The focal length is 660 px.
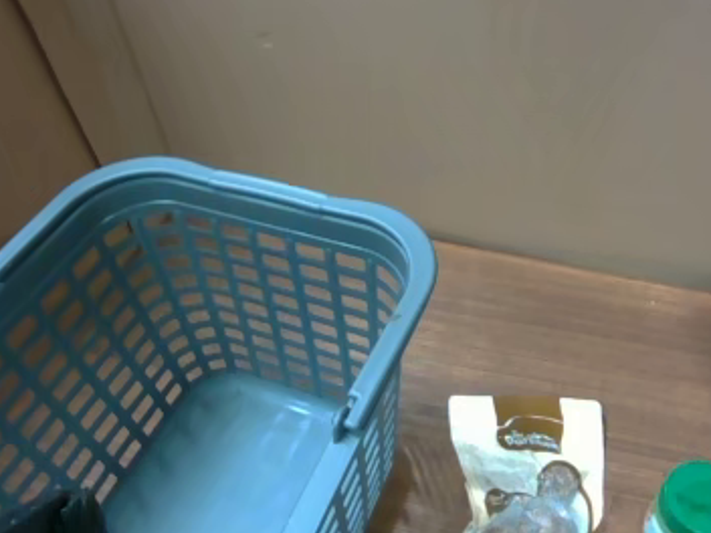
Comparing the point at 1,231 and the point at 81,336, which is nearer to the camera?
the point at 81,336

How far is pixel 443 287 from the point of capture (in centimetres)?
78.9

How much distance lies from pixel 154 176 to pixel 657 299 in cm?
55.8

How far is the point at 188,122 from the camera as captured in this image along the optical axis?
2.852ft

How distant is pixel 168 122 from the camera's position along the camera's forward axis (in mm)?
883

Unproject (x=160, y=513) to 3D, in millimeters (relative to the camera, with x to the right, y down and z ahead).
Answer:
(-175, 224, 600)

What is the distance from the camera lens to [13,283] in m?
0.487

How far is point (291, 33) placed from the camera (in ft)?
2.354

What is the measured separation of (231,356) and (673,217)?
0.500m

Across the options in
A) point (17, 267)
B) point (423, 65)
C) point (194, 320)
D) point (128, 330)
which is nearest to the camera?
point (17, 267)

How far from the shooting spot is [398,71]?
0.702 metres

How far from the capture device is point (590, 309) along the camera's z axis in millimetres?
738

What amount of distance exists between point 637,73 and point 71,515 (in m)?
0.636

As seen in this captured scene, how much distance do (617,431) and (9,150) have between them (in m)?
0.675

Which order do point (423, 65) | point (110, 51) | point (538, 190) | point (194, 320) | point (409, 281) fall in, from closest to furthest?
point (409, 281) → point (194, 320) → point (423, 65) → point (538, 190) → point (110, 51)

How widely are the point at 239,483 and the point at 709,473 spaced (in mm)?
413

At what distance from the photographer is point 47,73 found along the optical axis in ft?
2.371

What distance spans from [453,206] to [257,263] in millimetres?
331

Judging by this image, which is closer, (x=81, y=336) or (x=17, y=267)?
(x=17, y=267)

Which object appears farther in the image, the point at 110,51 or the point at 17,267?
the point at 110,51

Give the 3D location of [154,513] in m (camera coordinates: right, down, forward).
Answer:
(-0.180, 0.224, 0.601)

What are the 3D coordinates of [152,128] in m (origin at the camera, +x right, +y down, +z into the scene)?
(-0.260, -0.179, 0.884)

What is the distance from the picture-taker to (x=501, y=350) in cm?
71.6
